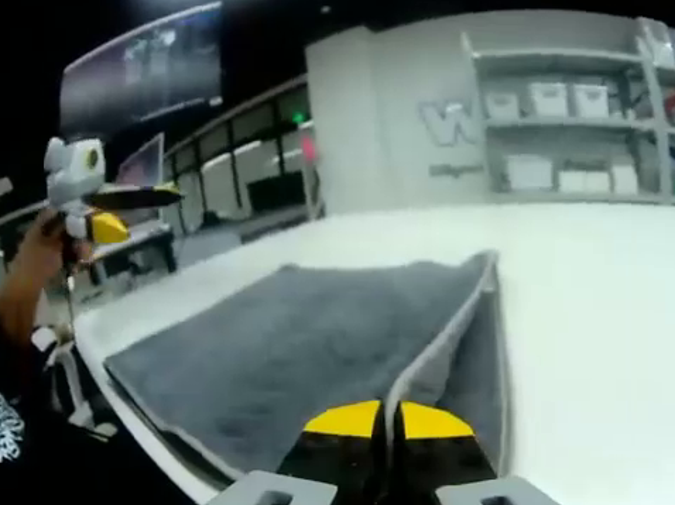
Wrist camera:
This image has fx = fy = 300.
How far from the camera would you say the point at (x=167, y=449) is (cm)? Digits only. 14.1
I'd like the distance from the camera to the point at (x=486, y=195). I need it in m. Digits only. 2.488
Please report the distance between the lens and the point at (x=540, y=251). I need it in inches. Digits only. 15.3
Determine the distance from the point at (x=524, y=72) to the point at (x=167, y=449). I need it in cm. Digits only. 295.6
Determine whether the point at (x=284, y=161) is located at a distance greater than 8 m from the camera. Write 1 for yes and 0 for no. 0
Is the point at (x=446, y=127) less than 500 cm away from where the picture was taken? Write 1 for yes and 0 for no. 1
